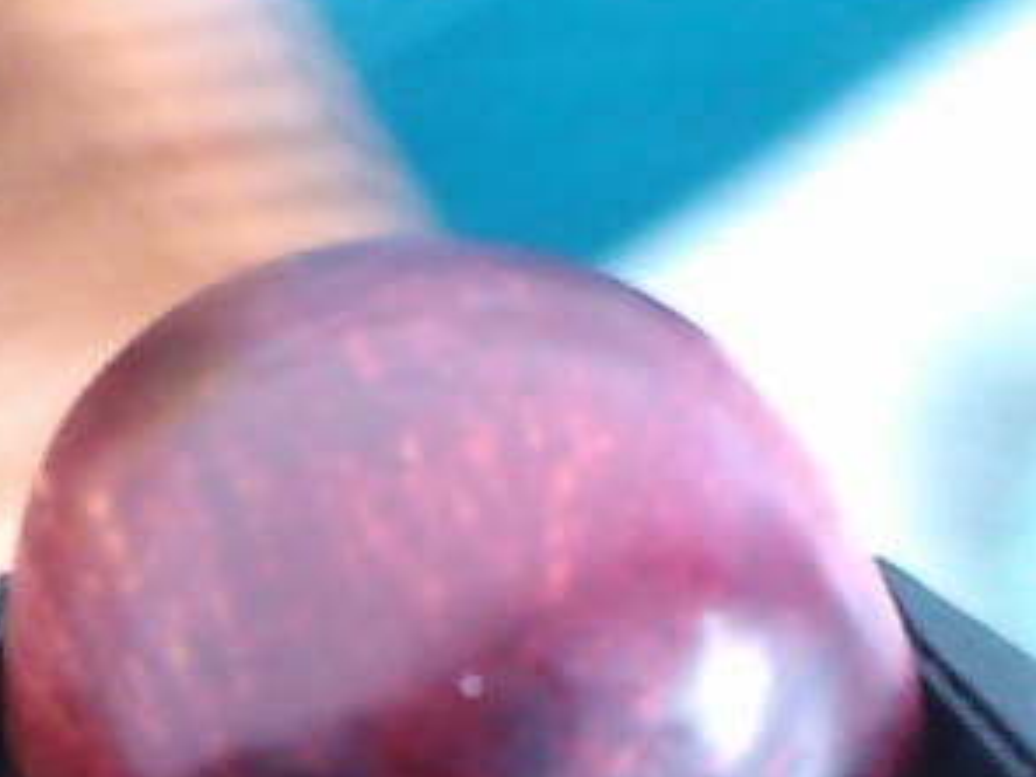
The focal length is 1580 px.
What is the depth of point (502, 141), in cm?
30.3
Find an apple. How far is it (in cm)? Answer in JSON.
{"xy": [467, 691], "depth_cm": 9.0}
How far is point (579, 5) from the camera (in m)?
0.31
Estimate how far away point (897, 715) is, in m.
0.10
